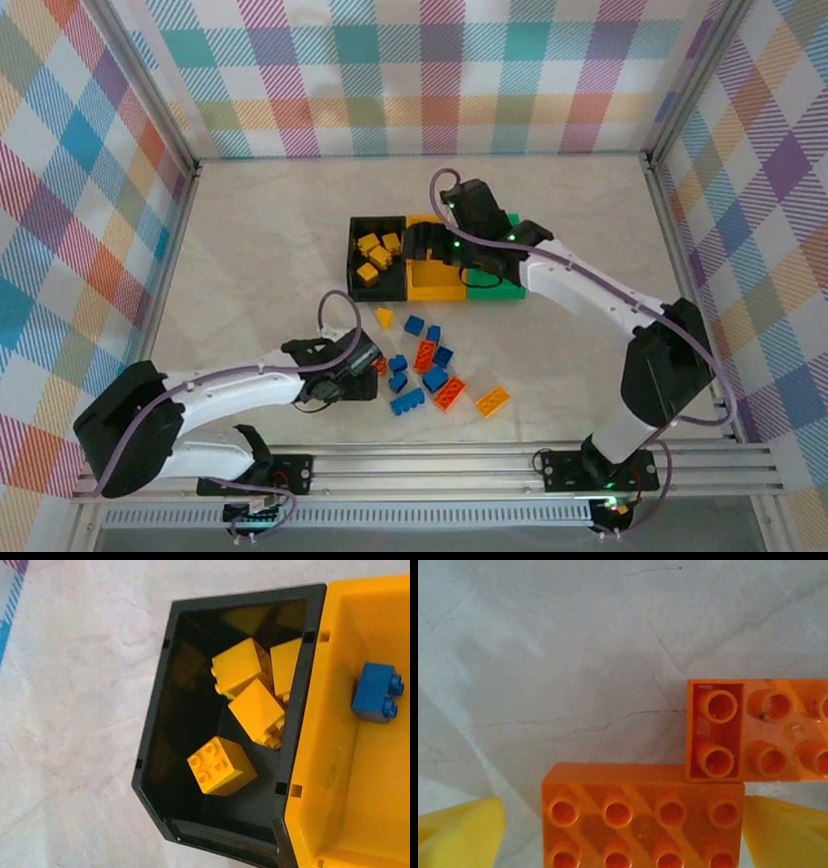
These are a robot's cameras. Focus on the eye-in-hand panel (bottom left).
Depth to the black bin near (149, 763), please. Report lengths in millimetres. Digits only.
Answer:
269
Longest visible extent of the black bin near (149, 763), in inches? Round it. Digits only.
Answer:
7
